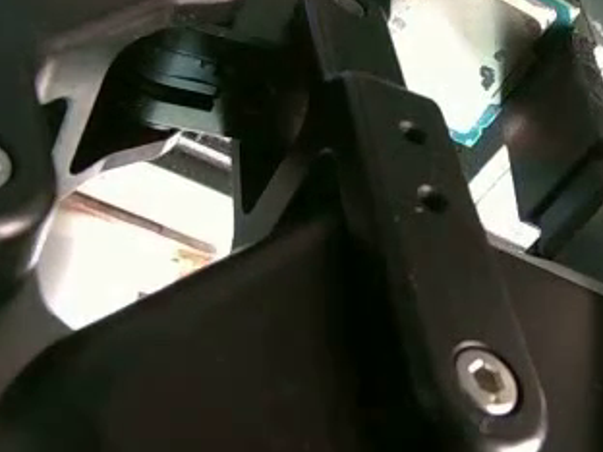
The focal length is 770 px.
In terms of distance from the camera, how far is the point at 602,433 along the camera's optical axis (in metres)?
0.08

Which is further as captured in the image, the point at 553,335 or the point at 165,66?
the point at 165,66

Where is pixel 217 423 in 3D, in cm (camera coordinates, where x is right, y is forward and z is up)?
(-0.7, 6.5, -1.6)

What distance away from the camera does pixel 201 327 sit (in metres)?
0.07

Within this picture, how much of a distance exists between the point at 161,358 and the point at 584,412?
4.5 cm

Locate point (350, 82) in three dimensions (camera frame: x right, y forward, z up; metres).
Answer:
(0.006, 0.096, 0.018)

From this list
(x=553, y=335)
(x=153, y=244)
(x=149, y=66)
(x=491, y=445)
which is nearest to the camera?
(x=491, y=445)

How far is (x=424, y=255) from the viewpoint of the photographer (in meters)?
0.08

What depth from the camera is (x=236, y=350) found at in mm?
70

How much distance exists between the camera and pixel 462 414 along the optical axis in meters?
0.06

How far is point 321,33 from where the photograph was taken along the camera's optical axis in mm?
107

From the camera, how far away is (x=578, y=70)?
13.8cm

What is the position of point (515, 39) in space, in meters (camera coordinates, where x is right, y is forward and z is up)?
(0.042, 0.146, 0.037)

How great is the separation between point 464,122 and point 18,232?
0.363 ft

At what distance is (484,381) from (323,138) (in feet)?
0.13

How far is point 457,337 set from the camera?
7.1cm

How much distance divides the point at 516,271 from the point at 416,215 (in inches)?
0.77

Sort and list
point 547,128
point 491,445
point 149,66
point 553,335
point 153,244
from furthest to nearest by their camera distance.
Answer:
point 153,244
point 547,128
point 149,66
point 553,335
point 491,445

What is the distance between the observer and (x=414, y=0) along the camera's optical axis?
0.465ft

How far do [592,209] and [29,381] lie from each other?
3.60 inches

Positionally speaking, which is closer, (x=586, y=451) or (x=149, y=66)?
(x=586, y=451)

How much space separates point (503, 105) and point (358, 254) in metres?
0.09

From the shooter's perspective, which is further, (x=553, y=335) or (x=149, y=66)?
(x=149, y=66)
